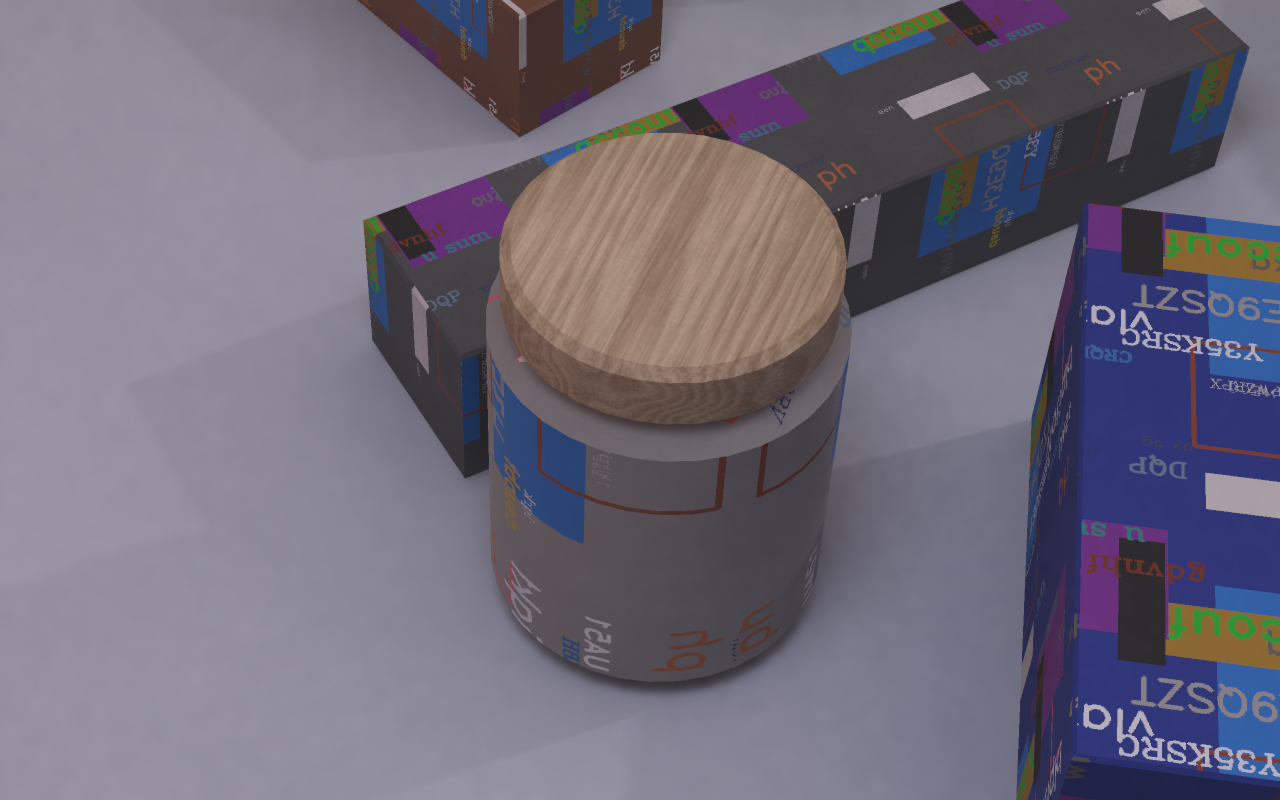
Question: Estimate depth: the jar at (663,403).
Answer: Roughly 41.7 cm

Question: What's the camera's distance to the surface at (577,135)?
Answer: Roughly 58.8 cm

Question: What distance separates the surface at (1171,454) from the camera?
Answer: Roughly 43.9 cm

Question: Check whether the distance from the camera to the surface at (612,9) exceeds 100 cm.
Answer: No

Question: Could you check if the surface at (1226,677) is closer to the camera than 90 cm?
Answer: Yes

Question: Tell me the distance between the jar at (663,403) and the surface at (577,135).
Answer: Roughly 18.5 cm

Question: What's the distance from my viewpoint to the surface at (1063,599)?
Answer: Roughly 43.3 cm

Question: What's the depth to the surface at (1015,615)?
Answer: Roughly 49.8 cm

